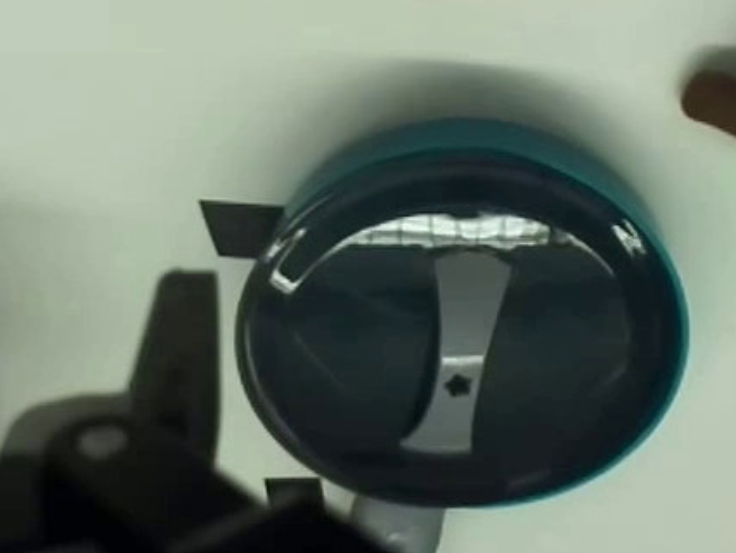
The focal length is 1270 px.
Operator: How far is pixel [141, 0] from me, looking through this camera? Answer in meters.
Robot: Roughly 0.318 m.
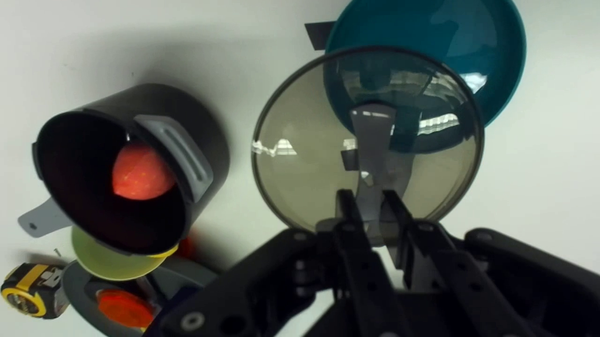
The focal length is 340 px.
Operator: How far is pixel [26, 92] from me, looking through this camera? Answer in meters.
Robot: Roughly 0.307 m.
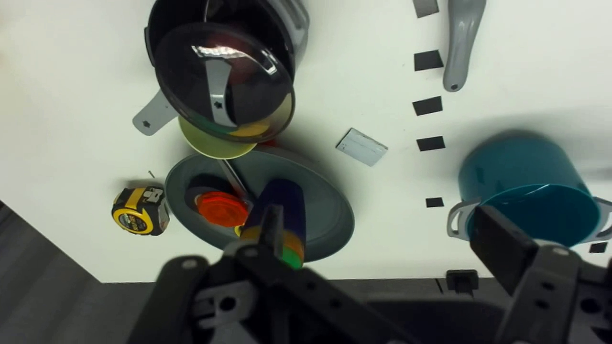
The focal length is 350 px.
Operator: How far is pixel [548, 300] from me, looking through this camera? Answer in meters.
Robot: Roughly 0.086 m.
